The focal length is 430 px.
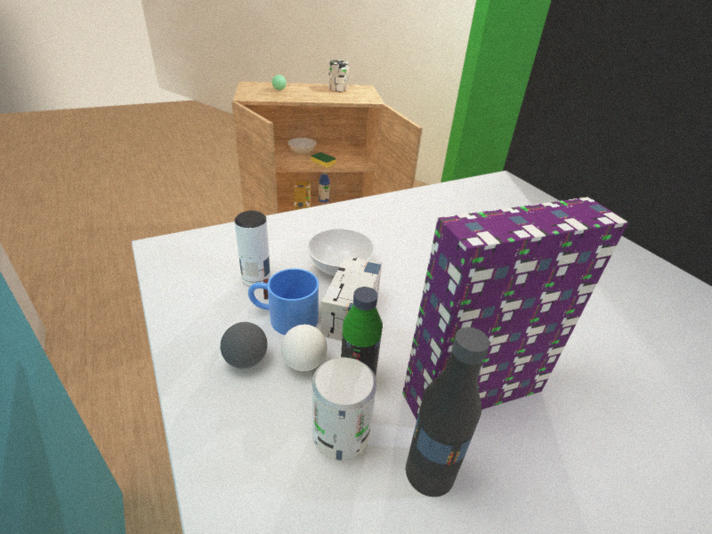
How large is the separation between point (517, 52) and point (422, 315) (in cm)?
168.2

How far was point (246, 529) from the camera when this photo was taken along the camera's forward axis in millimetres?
455

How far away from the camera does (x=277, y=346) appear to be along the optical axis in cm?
66.4

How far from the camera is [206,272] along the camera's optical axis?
2.625 ft

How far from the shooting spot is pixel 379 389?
61.1 centimetres

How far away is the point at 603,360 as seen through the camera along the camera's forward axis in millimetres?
682

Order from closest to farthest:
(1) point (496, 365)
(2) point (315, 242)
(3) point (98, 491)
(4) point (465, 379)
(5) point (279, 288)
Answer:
(4) point (465, 379)
(1) point (496, 365)
(5) point (279, 288)
(2) point (315, 242)
(3) point (98, 491)

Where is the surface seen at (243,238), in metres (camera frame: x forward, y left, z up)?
(0.709, 0.187, 0.047)

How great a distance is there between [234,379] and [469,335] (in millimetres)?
370

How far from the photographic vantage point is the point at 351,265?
71.9 cm

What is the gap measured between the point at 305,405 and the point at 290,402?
2.1cm

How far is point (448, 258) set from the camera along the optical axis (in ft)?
1.405

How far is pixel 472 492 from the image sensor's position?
50.1 centimetres

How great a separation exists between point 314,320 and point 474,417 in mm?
337

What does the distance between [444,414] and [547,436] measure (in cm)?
24.5

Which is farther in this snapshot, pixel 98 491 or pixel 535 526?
pixel 98 491

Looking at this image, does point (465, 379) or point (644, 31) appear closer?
point (465, 379)

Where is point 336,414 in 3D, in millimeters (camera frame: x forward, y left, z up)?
(463, 21, -160)

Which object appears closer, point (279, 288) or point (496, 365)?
point (496, 365)

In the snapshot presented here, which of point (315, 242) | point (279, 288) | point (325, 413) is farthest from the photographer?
point (315, 242)

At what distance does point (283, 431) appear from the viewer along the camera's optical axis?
1.803 ft

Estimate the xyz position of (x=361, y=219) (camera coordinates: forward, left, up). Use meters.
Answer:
(0.994, -0.014, 0.111)

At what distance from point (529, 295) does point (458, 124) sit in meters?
1.572
